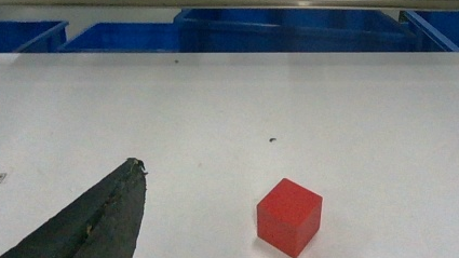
What's the magnetic block's width (millimetres)?
49 mm
What's the camera's distance to the white table (millimetres)?
452 mm
From the camera, how far is the magnetic block (millimetres)?
301 mm
